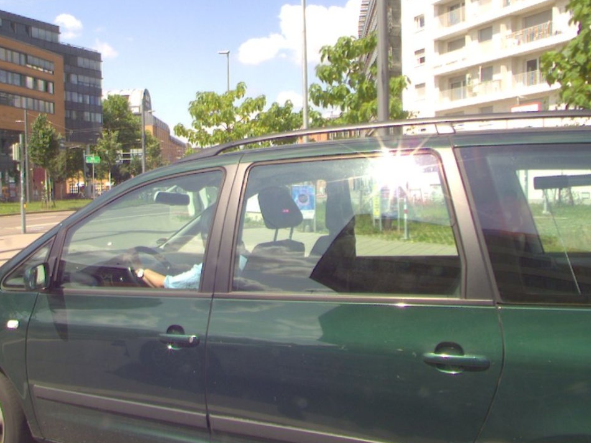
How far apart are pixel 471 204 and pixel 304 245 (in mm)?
832

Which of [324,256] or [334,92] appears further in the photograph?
[334,92]

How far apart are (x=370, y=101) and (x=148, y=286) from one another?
57.2ft

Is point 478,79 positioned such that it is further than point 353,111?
Yes

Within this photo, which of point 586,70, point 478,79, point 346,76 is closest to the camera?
point 586,70

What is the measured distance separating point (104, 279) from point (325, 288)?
1.17 meters

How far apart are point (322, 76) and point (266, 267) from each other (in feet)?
56.6

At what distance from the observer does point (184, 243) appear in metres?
4.33

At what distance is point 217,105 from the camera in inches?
1058

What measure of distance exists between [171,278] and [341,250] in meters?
0.91

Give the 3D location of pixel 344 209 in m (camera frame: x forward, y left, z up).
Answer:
(3.79, -0.28, 0.07)

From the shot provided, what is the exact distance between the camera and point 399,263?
380cm

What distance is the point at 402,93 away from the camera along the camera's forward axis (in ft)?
61.5

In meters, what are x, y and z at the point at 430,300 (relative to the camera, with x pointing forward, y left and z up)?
(3.76, -0.77, -0.44)

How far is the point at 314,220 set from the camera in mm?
2739

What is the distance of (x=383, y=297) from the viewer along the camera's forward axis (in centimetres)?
386

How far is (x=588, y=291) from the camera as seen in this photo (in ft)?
10.8

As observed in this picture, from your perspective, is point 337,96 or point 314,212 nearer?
point 314,212

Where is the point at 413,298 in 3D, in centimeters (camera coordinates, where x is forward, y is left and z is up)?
(389, -70, -45)

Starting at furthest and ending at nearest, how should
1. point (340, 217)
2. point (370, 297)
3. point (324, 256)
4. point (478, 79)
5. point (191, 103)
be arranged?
point (478, 79) → point (191, 103) → point (370, 297) → point (340, 217) → point (324, 256)

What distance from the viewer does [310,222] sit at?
8.91 ft

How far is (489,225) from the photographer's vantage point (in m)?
2.17

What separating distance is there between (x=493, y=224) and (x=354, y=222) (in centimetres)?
120
